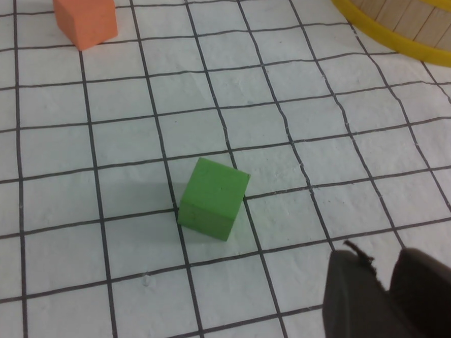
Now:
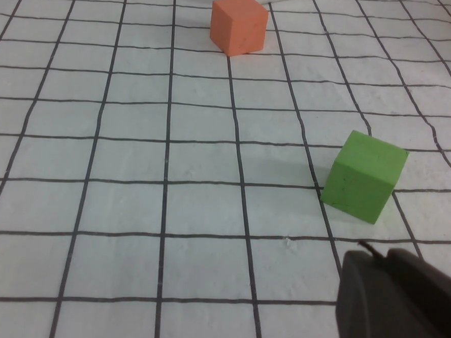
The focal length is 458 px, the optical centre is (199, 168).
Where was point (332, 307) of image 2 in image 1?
[190, 337]
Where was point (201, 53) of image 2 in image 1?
[51, 50]
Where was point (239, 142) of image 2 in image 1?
[97, 168]
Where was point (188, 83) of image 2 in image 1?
[37, 97]
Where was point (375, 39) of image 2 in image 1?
[235, 4]
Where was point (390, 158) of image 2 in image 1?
[232, 187]
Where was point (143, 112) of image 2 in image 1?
out of view
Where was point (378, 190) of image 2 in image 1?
[221, 221]
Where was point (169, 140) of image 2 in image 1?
[22, 178]
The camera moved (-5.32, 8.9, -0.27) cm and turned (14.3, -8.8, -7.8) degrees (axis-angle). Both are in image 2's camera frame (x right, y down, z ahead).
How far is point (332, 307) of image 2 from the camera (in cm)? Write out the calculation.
In image 1: (190, 337)
Lens distortion: small
With the camera's turn undone = (190, 337) rotated by (-14.3, 8.8, 7.8) degrees = (230, 486)
Disparity in y = 486 - 307 = 179 px
Pixels from centre = 486 - 168 = 318 px
Depth = (focal length × move down - pixels from centre × move ahead) / disparity = (458 × 8.9 - 318 × (-0.27)) / 179 = (4076.2 - (-85.86)) / 179 = 4162.06 / 179 = 23.3 cm
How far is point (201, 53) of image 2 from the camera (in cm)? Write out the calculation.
In image 1: (51, 50)
Lens distortion: small
With the camera's turn undone = (51, 50) rotated by (-14.3, 8.8, 7.8) degrees = (138, 156)
Disparity in y = 156 - 53 = 103 px
Pixels from centre = 156 - 168 = -12 px
Depth = (focal length × move down - pixels from centre × move ahead) / disparity = (458 × 8.9 - (-12) × (-0.27)) / 103 = (4076.2 - 3.24) / 103 = 4072.96 / 103 = 39.5 cm
